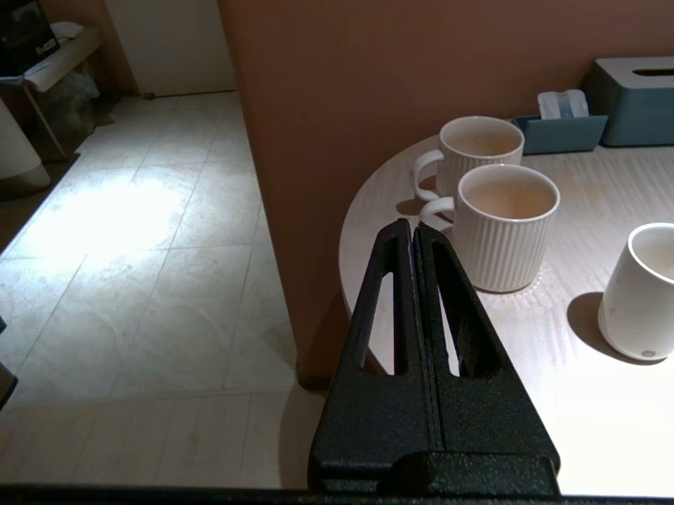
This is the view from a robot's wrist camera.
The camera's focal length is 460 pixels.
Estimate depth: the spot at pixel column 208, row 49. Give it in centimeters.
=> 241.9 cm from the camera.
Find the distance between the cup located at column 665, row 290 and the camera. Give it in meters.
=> Around 0.311 m.
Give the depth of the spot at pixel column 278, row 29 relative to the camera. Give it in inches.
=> Close to 24.9 in.
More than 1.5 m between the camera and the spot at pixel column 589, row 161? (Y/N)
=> N
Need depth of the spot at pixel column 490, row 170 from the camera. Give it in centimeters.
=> About 44.9 cm.
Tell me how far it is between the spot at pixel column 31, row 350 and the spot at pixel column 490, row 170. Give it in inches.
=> About 54.6 in apart.
